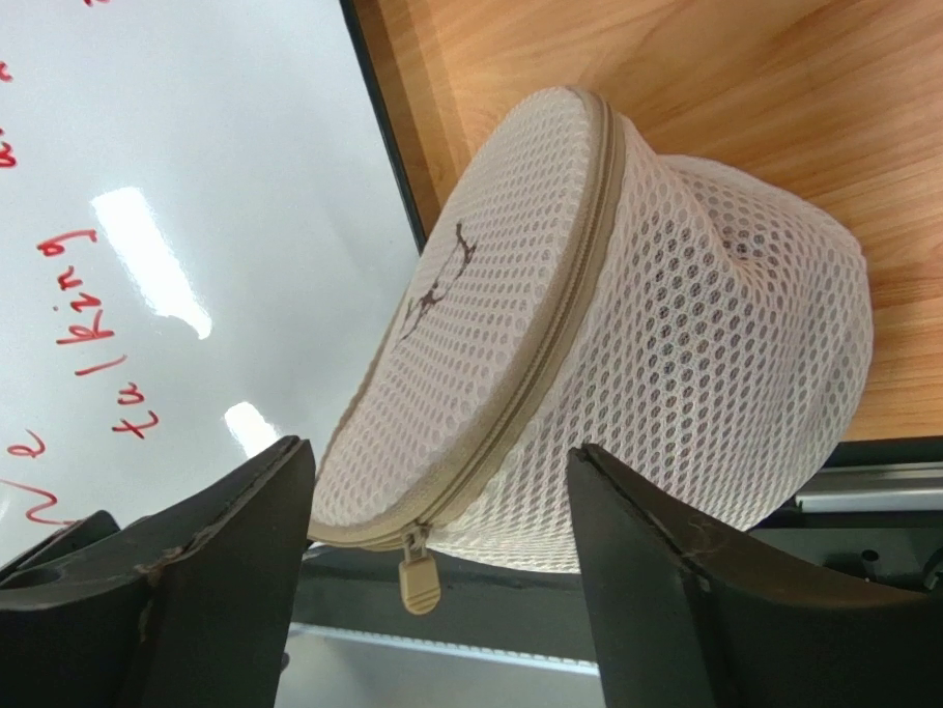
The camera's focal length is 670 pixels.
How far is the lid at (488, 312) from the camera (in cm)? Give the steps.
Actual size: about 12.7 cm
Edges: (377, 544), (593, 96)
Size in the image = sqrt((593 - 377)^2 + (544 - 96)^2) = 497 px
Depth = focal length * actual size / size in the image = 670 * 12.7 / 497 = 17.1 cm
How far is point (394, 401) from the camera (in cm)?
19.4
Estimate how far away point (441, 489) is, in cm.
16.1
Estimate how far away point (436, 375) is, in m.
0.18
